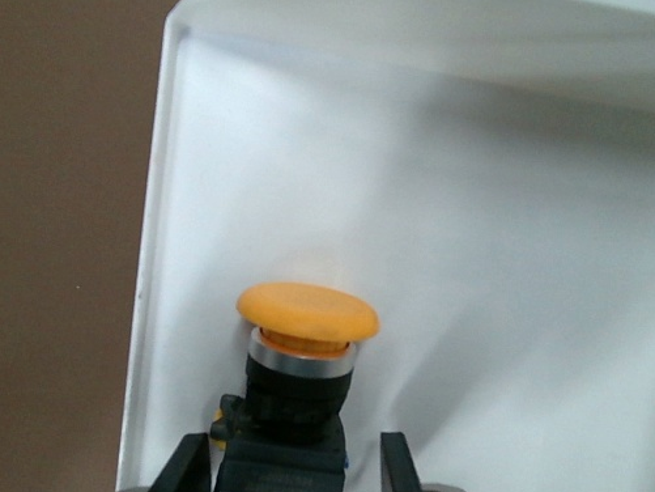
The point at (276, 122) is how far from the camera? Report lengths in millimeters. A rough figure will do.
151 mm.
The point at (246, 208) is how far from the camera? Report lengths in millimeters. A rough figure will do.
152 mm.
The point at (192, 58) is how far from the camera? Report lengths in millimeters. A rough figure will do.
145 mm.
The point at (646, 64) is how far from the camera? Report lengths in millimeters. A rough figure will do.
126 mm.
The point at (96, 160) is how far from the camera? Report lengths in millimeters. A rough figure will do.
349 mm.
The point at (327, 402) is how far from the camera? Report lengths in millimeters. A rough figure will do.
136 mm.
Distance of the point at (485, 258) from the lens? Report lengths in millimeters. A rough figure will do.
161 mm.
